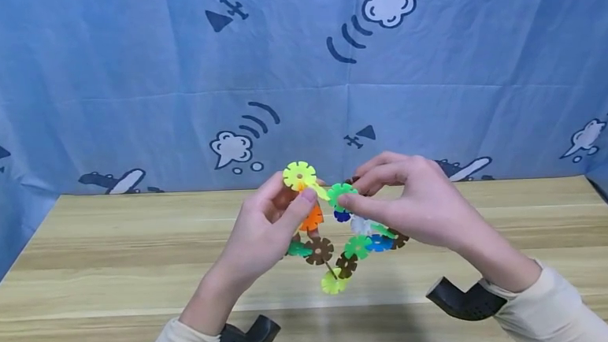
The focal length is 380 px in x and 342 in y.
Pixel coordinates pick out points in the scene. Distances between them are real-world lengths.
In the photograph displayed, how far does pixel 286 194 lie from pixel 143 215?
0.400 m

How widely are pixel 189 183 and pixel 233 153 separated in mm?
118

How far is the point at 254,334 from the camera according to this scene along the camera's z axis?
39.3 centimetres

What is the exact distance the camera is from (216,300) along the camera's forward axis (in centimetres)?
35.7

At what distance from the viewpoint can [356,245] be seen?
16.05 inches

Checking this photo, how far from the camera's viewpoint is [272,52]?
52.8cm

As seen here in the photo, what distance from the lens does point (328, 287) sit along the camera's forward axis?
0.412 meters

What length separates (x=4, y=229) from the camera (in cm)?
65.2

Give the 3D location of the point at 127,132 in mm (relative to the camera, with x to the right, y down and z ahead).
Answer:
(-291, -72, 628)

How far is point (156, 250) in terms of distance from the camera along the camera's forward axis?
2.102 ft

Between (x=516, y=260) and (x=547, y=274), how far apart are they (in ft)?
0.090

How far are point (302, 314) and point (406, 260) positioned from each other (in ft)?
0.598

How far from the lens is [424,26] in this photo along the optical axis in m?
0.500

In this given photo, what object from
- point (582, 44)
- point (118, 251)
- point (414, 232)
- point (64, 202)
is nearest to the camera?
point (414, 232)

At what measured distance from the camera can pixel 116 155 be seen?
661 millimetres

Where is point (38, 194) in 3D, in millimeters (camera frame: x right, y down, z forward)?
(-499, 45, 736)

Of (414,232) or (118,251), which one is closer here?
(414,232)

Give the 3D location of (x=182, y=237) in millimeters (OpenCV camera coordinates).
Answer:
(-205, 122, 666)

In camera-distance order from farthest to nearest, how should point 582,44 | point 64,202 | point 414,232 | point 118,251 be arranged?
point 64,202, point 118,251, point 582,44, point 414,232

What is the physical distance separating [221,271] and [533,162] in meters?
0.605

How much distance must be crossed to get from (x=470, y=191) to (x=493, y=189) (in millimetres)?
42

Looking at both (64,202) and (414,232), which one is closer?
(414,232)
